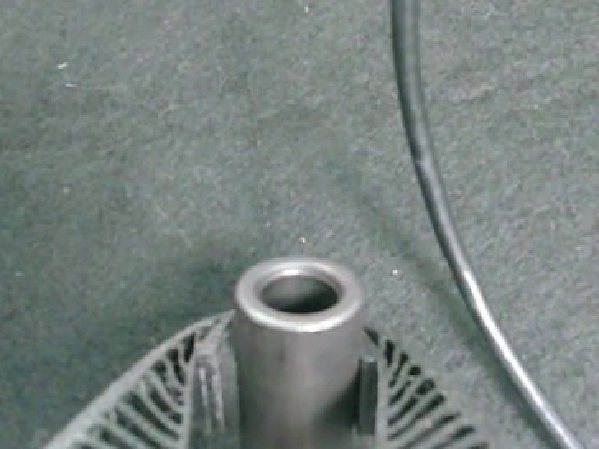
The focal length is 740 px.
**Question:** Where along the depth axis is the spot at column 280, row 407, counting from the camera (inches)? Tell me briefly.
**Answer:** It's 4.4 inches away.

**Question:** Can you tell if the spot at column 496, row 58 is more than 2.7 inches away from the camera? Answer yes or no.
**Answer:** yes

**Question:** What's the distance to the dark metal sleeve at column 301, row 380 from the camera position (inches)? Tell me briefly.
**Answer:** It's roughly 4.3 inches from the lens.

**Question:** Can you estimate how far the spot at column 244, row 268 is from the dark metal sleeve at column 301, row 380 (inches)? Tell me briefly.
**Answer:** Around 2.0 inches, point to point.

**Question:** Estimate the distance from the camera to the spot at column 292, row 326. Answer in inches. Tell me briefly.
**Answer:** It's about 4.1 inches away.

